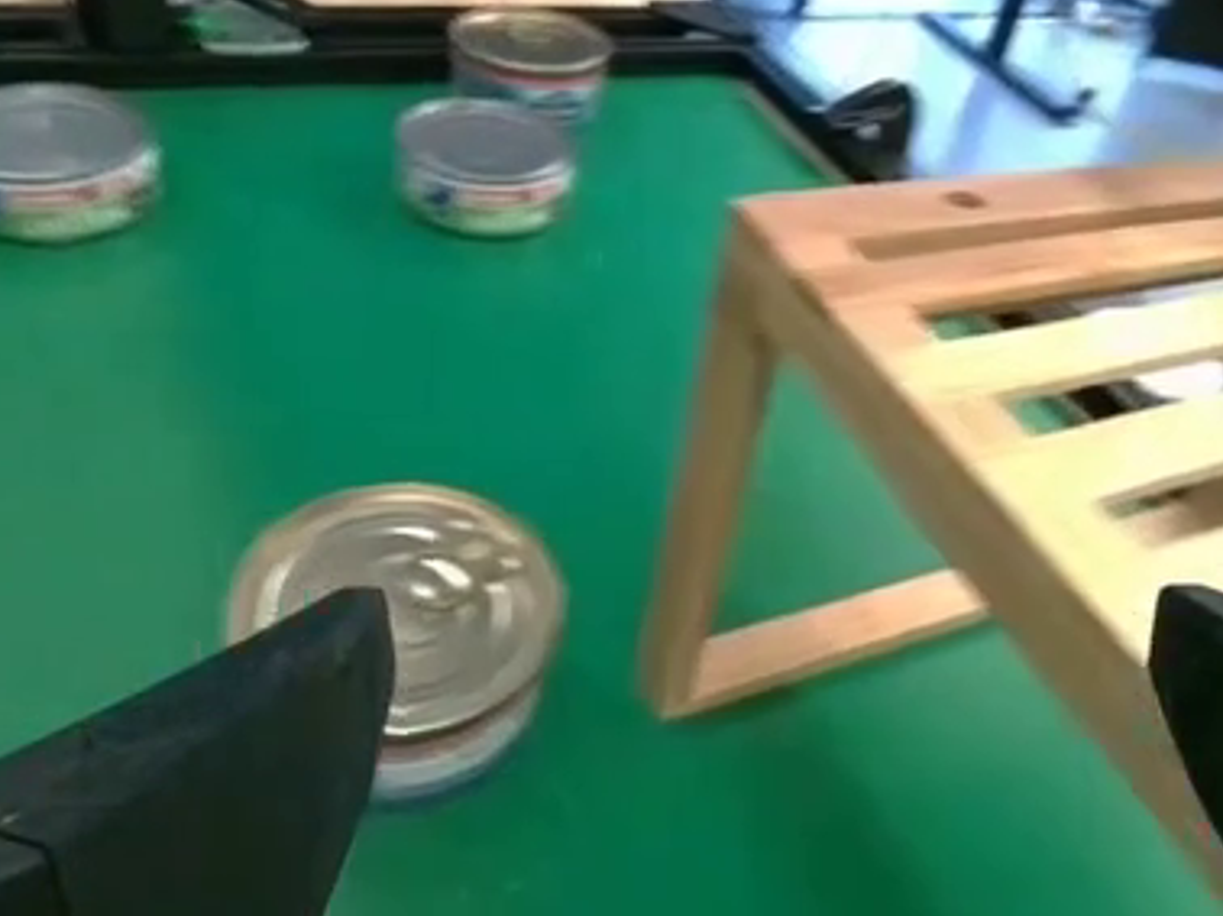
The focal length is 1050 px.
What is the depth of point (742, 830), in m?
0.299
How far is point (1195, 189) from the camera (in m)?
0.261
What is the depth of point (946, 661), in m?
0.359
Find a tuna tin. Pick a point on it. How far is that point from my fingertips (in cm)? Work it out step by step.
Where the fingertips would meet: pixel (784, 629), depth ≈ 10.9 cm
Tuna tin: pixel (418, 542), depth ≈ 30.2 cm
Forward = object depth - fingertip depth = 30.2 - 10.9 = 19.3 cm
Right of the fingertips ≈ -8.6 cm
Down from the fingertips ≈ 0.8 cm
Distance = √(forward² + right² + down²) = √(19.3² + (-8.6)² + 0.8²) = 21.1 cm
